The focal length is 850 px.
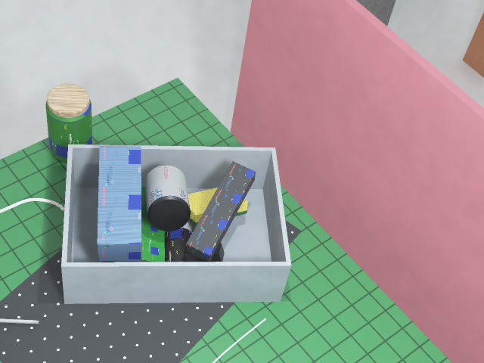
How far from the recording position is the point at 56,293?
1489mm

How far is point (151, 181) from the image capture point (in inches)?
59.29

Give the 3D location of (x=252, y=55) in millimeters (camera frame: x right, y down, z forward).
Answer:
(25, -286, 1942)

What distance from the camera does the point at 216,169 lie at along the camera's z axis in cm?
162.3

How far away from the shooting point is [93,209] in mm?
1605

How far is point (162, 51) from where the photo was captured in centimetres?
323.9

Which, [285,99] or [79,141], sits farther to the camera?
[285,99]

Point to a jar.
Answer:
[68, 119]

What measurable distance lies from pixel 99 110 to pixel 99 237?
167.5cm

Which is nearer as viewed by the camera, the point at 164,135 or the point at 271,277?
the point at 271,277

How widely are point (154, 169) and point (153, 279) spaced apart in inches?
8.21

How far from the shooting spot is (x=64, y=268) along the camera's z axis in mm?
1391

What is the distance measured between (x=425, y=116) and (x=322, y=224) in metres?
0.528

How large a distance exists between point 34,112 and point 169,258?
64.15 inches

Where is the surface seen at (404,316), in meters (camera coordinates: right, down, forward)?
(0.295, 0.244, 1.545)

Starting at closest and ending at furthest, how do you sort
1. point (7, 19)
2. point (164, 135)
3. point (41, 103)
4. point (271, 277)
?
point (271, 277) < point (164, 135) < point (41, 103) < point (7, 19)

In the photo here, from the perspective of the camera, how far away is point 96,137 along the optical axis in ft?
5.638

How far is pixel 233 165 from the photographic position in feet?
4.966
